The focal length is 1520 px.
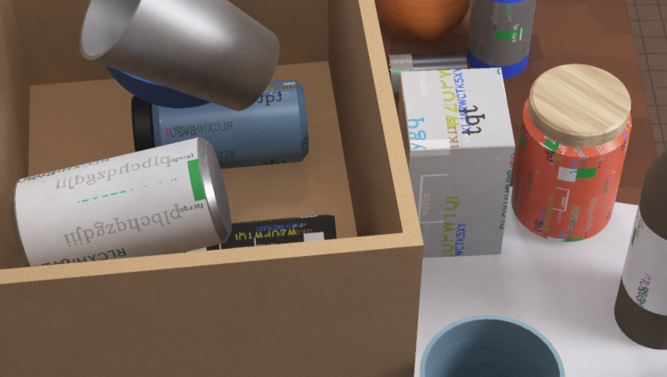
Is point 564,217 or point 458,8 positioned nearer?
point 564,217

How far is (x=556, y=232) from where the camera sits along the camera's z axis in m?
1.102

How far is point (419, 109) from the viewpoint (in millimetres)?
1041

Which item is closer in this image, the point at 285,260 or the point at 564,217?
the point at 285,260

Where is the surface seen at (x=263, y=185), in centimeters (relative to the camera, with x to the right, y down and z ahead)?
(-5.3, -0.2, 114.8)

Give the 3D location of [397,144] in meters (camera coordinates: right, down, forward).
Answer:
(0.037, -0.025, 0.881)

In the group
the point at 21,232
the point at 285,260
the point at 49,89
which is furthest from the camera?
the point at 49,89

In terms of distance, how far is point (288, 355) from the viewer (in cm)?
89.6

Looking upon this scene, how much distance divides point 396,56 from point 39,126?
0.285 m

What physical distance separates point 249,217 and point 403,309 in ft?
0.906

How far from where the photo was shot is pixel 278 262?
0.829m

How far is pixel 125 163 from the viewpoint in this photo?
90.8 cm

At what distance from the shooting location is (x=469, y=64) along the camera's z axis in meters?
1.241

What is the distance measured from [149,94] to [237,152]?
0.089 m

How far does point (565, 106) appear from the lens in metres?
1.043

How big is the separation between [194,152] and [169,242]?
0.182ft

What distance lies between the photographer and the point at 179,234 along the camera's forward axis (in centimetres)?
90.1
